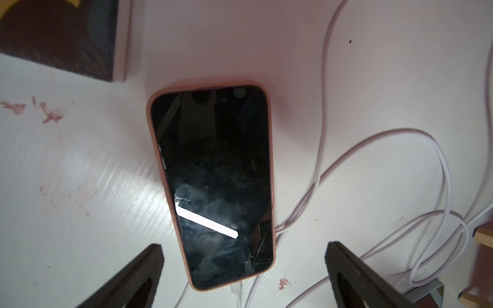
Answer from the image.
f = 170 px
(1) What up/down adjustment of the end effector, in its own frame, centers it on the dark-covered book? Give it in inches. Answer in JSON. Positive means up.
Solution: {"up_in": 3.8}
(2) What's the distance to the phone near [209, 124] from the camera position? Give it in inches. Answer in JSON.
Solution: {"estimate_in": 4.3}
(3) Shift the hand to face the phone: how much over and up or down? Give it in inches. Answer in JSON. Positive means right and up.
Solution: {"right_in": -0.9, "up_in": 2.1}
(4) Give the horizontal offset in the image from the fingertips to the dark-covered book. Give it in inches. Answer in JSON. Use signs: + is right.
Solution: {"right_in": -3.1}
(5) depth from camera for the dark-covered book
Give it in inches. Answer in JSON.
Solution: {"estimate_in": 3.1}
